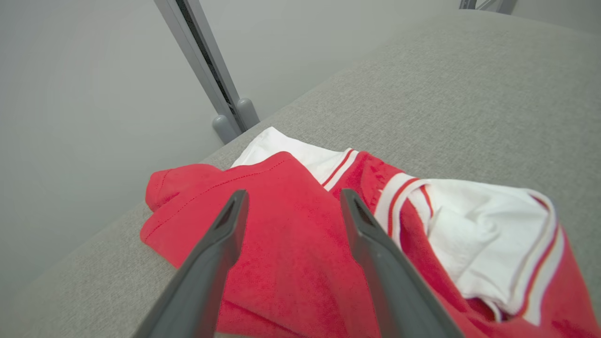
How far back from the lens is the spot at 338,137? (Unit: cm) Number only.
25.1
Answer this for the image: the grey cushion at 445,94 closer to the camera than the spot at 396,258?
nope
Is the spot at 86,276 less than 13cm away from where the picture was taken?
nope
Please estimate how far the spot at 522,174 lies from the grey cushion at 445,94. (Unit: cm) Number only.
12.9
